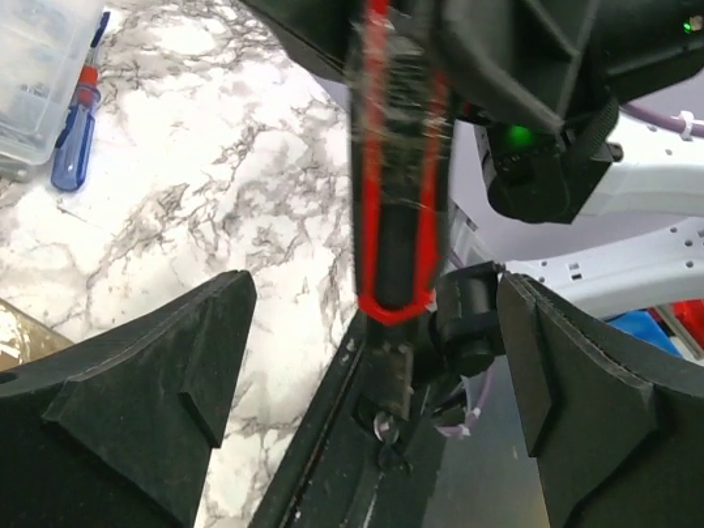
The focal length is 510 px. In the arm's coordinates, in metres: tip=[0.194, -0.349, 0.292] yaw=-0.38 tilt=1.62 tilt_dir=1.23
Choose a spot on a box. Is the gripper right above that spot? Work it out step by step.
Box: at (37, 8)
Where the gripper would land: (68, 493)
Offset right in the picture ≈ -0.169 m
Offset up in the picture ≈ 0.301 m
Picture right, in the arm's axes = (cos(yaw), sin(yaw)) = (cos(-0.38), sin(-0.38)) = (0.929, -0.371)
Picture up, in the arm's axes = (-sin(yaw), cos(yaw)) = (0.371, 0.929)
Move = offset right × picture right + offset up × picture up = -0.169 × (0.929, -0.371) + 0.301 × (0.371, 0.929) = (-0.045, 0.342) m
New position = tip + move = (0.194, -0.349) + (-0.045, 0.342) = (0.149, -0.007) m
Distance to move = √((-0.045)² + 0.342²) = 0.345 m
Lined up (within 0.02 m)? 0.345 ≥ 0.02, so no
